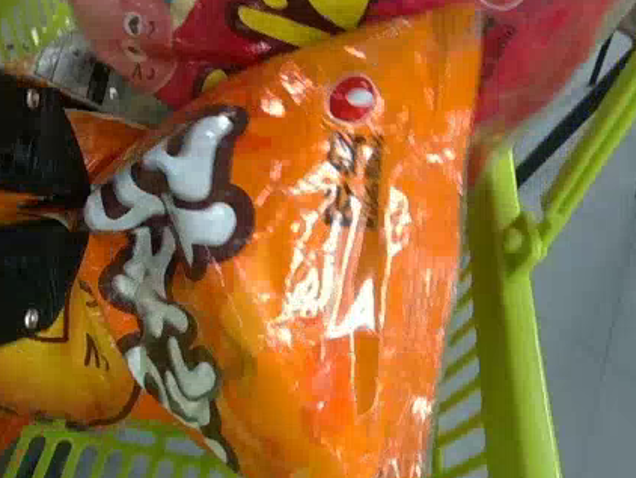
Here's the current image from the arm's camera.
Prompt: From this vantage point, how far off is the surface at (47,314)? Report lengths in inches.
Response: 6.0 in

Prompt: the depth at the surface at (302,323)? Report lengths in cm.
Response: 15.7 cm

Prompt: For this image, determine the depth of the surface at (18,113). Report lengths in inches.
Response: 5.4 in

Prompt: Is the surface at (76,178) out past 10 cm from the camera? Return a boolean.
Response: True

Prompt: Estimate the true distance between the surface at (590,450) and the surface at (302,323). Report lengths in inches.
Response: 53.6 in

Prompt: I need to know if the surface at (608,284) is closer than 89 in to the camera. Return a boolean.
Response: True

